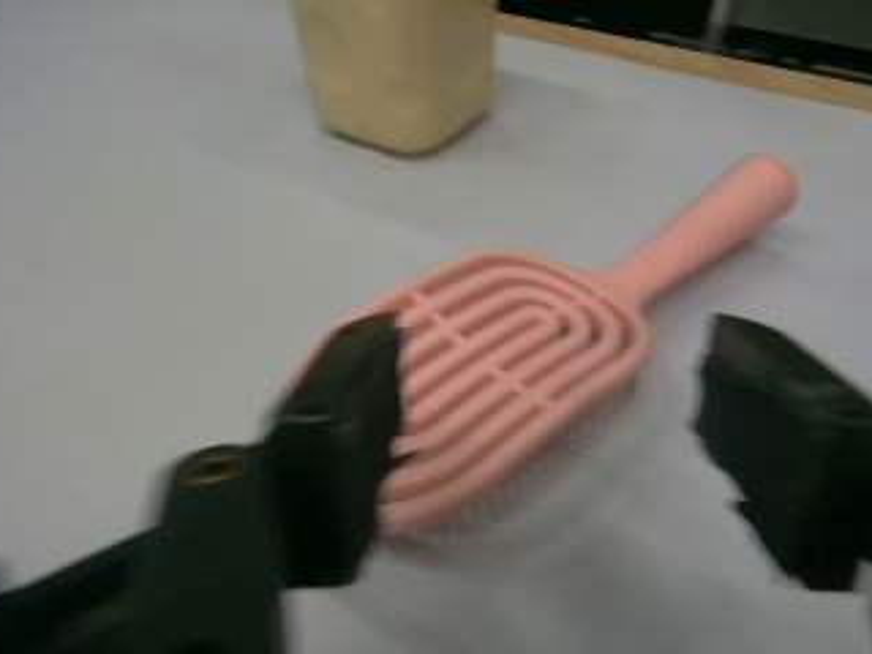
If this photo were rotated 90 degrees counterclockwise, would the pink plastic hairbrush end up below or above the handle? below
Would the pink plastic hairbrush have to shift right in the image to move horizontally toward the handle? yes
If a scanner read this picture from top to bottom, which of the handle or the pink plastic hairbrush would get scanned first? the handle
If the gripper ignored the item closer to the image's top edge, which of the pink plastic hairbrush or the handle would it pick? the pink plastic hairbrush
